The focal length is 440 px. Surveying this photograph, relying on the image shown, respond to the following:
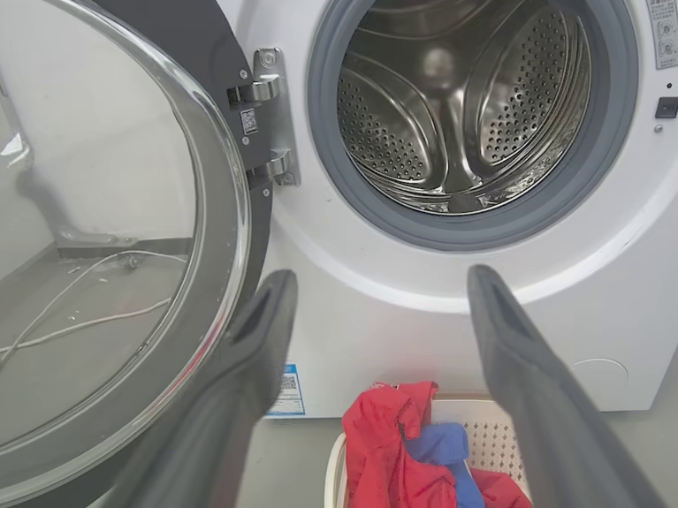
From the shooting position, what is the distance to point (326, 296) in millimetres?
553

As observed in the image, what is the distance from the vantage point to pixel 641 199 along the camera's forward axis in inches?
17.81

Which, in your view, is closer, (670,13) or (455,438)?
(670,13)

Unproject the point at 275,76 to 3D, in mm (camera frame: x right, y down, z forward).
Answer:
(-64, -179, 447)

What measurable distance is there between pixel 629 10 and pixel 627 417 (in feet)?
1.920

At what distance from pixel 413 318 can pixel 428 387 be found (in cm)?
8.8

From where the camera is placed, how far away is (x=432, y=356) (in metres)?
0.584

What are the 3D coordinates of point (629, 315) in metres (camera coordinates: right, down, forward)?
(0.375, 0.081, 0.514)

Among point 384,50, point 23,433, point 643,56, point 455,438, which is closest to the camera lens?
point 23,433

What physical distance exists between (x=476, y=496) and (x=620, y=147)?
0.426 metres

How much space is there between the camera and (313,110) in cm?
46.0

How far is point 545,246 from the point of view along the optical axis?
50.0 cm

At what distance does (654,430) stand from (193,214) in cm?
71.0

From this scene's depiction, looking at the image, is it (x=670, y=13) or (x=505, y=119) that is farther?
(x=505, y=119)

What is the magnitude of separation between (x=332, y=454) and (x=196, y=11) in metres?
0.426

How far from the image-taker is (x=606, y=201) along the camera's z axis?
1.518ft

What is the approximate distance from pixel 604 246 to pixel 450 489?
33.8 cm

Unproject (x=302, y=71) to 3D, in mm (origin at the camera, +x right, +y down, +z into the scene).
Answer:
(-37, -185, 445)

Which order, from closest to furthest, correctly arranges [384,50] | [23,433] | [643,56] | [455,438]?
[23,433]
[643,56]
[455,438]
[384,50]

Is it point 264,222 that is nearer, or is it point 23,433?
point 23,433

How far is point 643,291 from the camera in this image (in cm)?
49.4

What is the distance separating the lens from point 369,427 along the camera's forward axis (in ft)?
1.620

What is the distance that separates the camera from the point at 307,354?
0.608 m
